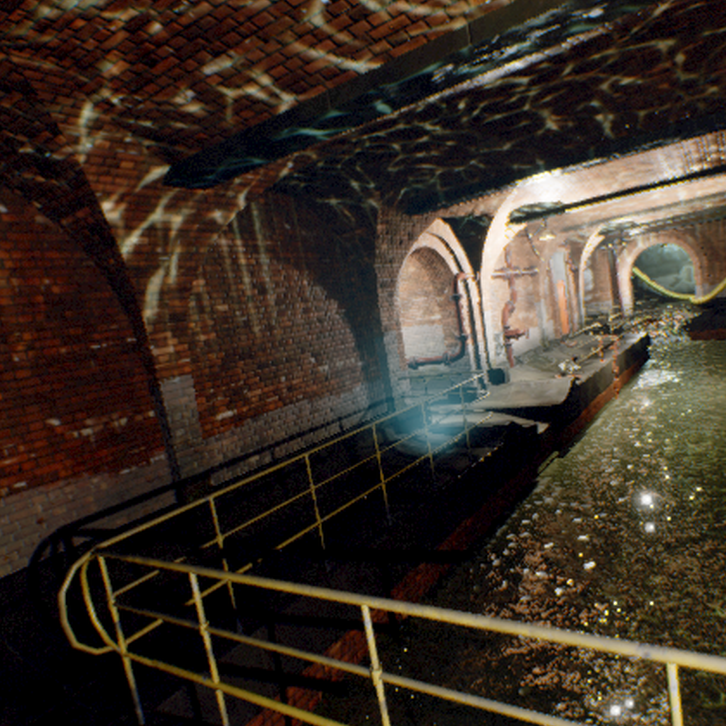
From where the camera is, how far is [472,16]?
3.89m

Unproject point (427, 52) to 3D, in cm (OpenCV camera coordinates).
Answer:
(48, -224, 415)

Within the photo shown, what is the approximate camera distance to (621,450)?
17.4m

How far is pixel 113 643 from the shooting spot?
3.88 meters

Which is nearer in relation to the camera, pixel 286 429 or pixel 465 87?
pixel 465 87

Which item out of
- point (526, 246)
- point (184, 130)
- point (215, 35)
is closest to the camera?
point (215, 35)

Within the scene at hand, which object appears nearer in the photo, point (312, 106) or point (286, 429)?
point (312, 106)

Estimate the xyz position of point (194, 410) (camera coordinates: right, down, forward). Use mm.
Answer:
(-2136, 629, 7099)

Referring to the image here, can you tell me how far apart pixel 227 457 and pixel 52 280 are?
306 cm

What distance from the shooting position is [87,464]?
6.13 m

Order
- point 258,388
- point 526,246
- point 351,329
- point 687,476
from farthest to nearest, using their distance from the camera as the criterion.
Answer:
point 687,476 → point 526,246 → point 351,329 → point 258,388

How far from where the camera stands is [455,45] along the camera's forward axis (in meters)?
4.03

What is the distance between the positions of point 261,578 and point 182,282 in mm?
4883

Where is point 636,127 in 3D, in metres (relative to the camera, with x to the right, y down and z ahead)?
(3.72, -3.16, 7.57)

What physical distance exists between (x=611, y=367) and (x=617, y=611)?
8.04 metres

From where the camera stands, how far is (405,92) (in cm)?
459

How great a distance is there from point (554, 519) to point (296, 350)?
7.56 m

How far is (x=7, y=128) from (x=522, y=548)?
9.81 m

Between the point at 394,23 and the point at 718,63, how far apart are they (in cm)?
448

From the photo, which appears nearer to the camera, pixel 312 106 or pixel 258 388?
pixel 312 106

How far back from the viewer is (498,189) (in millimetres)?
9195

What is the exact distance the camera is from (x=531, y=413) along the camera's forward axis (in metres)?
13.0

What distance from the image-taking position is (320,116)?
4820 millimetres
